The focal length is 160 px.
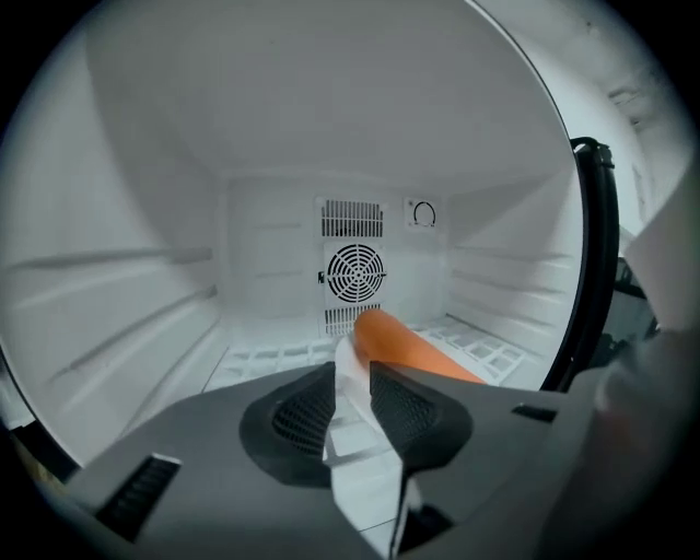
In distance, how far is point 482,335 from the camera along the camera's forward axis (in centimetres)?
19.0

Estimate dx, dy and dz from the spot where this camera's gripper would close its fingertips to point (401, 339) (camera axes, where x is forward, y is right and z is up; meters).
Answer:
(0.028, 0.038, 0.001)

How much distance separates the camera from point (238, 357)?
180 millimetres

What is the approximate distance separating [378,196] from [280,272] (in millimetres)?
179

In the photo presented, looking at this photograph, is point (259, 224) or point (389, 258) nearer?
point (259, 224)

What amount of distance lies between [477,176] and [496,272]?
0.138 m

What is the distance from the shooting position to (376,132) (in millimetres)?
115

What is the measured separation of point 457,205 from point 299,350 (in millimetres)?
339

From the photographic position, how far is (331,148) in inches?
5.40

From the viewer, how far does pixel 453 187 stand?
21.6cm

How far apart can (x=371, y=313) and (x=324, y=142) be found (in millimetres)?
177

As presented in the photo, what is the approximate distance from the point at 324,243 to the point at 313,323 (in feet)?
0.378

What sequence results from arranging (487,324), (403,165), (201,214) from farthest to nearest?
(487,324)
(403,165)
(201,214)

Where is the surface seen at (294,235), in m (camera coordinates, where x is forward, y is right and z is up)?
(0.206, -0.073, 0.059)

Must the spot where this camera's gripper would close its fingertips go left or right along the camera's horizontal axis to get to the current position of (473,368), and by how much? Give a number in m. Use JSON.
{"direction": "right", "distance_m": 0.116}

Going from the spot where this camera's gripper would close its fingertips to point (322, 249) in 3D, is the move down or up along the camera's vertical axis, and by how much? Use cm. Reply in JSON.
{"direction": "up", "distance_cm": 9.5}

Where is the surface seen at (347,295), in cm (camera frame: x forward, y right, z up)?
(24.1, -0.5, -2.3)

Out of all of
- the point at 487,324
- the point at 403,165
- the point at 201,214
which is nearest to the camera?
the point at 201,214

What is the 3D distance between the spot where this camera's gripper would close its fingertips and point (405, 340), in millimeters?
48

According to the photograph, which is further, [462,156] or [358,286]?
[358,286]

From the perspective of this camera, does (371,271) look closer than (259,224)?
No

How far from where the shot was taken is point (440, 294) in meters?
0.293

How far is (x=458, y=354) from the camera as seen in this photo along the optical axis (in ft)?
0.525

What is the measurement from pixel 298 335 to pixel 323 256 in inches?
4.71

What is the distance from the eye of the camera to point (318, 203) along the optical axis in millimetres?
207

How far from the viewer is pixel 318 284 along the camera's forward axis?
227 mm

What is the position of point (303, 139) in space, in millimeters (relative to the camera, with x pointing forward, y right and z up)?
(118, -42, 126)
